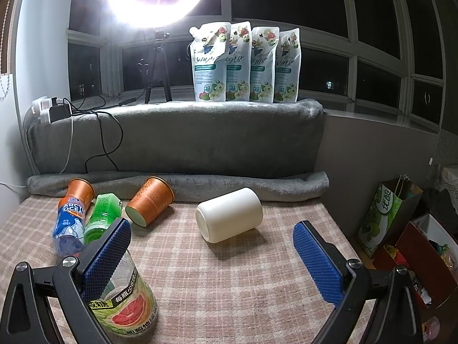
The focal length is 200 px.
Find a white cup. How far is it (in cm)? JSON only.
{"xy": [231, 214], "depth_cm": 29.2}
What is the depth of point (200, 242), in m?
0.316
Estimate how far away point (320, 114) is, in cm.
37.9
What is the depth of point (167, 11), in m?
0.375
